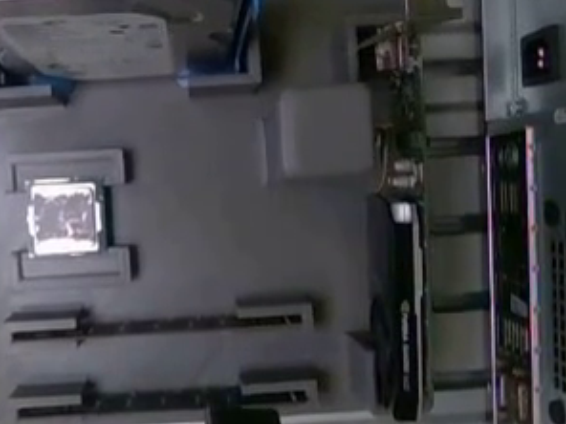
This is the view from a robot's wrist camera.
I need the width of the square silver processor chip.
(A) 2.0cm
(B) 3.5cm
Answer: B
